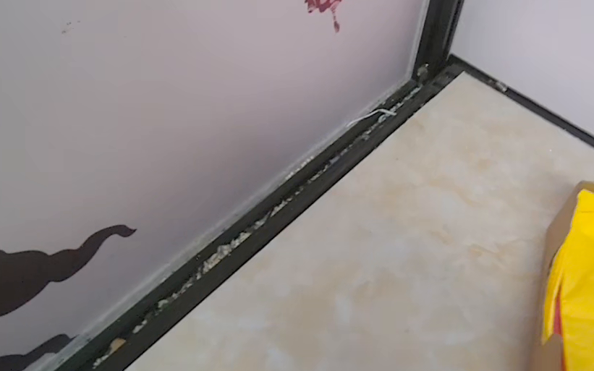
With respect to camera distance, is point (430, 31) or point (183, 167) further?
point (430, 31)

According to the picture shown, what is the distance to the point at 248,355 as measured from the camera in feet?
1.053

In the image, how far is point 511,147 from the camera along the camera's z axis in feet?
1.541

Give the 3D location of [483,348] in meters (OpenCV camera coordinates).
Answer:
(0.136, 0.110, 0.325)

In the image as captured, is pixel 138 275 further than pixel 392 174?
No

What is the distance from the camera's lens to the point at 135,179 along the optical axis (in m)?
0.350

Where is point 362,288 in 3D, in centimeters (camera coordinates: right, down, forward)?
(5.1, 7.2, 35.7)

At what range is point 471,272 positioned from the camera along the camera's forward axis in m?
0.369

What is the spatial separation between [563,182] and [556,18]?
0.558 ft

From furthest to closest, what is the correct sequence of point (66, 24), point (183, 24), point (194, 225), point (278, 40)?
1. point (194, 225)
2. point (278, 40)
3. point (183, 24)
4. point (66, 24)

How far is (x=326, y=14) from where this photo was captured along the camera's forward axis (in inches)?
16.67

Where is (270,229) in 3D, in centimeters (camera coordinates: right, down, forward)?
(-1.8, 3.5, 40.6)

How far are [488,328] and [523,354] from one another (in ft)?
0.099

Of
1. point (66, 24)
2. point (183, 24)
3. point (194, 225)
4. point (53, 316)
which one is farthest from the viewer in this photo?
point (194, 225)

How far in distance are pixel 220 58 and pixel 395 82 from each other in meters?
0.288

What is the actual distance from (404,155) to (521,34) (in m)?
0.211

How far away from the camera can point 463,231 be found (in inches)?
15.56

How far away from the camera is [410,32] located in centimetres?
55.7

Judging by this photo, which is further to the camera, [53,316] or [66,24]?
[53,316]

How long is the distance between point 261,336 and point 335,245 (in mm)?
91

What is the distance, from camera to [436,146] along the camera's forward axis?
46.5cm

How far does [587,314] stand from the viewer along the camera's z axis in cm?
30.6

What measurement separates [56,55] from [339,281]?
0.703 feet
